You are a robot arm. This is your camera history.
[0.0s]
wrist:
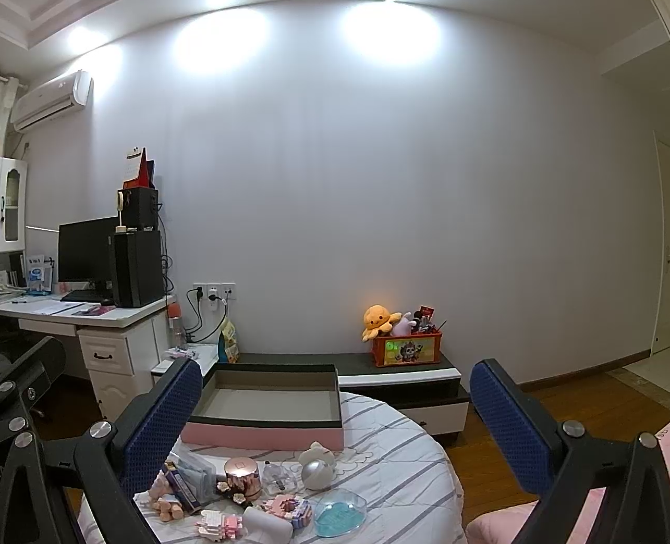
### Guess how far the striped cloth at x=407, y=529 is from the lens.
28 cm

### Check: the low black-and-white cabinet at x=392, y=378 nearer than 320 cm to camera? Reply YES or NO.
YES

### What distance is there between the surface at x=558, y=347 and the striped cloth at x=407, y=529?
204 cm

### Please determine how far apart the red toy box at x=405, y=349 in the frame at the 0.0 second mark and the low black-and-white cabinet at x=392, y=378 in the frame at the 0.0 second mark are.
18 cm

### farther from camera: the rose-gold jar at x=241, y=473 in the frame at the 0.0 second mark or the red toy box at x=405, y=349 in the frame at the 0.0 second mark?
the red toy box

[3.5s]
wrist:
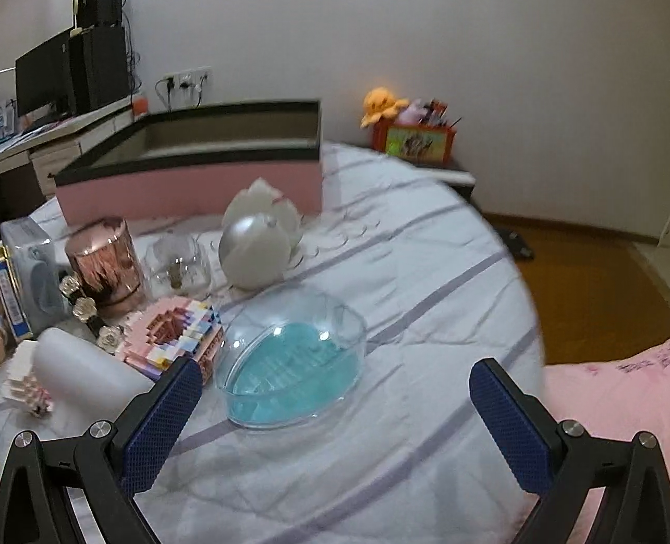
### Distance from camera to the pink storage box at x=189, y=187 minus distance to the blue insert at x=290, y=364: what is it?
9 cm

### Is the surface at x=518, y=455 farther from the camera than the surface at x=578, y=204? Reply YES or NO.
NO

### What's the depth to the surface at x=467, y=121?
130 cm

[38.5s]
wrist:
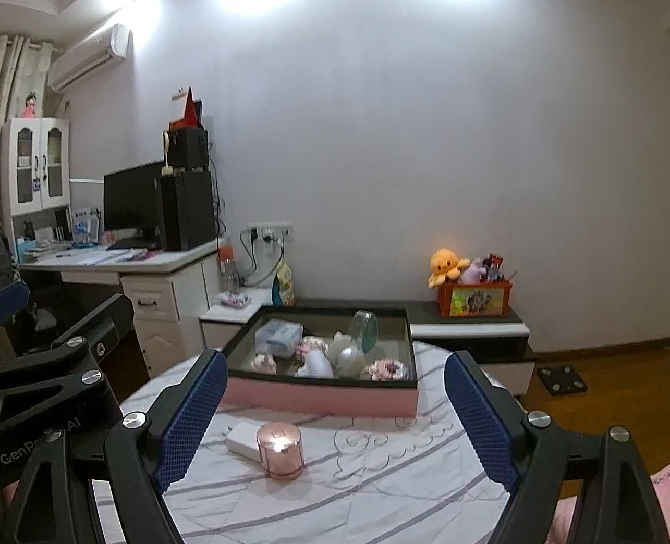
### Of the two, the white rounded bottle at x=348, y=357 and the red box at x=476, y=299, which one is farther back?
the red box

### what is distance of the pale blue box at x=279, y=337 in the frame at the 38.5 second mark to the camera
46 cm

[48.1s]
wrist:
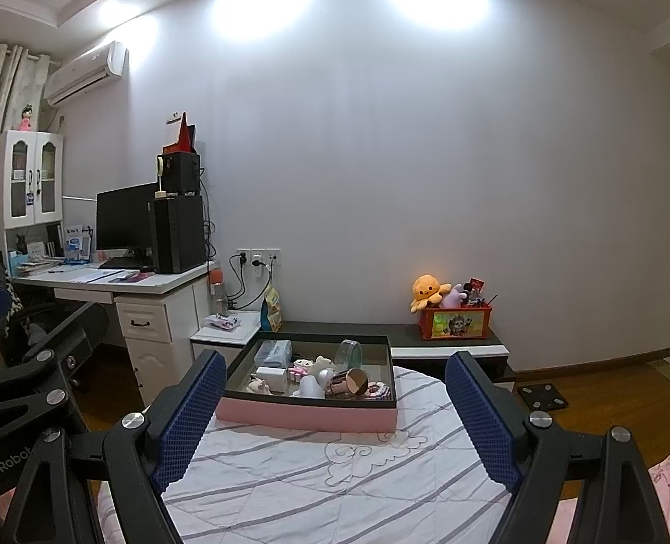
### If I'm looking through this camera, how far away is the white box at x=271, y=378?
51 cm

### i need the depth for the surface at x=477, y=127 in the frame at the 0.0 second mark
157 cm

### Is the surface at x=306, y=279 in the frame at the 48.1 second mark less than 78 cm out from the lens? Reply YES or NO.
NO

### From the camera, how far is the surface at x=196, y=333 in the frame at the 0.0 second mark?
162 cm

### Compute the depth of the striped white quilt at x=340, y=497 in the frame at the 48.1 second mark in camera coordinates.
30 cm

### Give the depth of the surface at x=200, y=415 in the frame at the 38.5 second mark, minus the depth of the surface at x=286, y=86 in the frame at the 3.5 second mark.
-110 cm

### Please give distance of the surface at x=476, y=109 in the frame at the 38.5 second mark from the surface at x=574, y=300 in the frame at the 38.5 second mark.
114 cm

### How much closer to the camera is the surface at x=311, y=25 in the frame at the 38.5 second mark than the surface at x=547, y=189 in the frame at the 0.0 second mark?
35 cm

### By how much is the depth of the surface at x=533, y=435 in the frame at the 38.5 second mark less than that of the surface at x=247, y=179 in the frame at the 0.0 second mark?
149 cm

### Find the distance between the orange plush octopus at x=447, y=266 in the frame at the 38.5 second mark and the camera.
133 cm

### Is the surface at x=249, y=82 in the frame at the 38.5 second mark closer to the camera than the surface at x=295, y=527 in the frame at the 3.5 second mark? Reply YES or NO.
NO

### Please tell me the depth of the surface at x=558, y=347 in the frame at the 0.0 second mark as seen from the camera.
173 cm

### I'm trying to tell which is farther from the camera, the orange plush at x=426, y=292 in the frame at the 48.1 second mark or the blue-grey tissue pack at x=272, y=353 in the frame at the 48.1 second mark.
the orange plush

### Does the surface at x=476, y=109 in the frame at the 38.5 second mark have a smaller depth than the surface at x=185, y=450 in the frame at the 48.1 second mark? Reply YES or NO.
NO

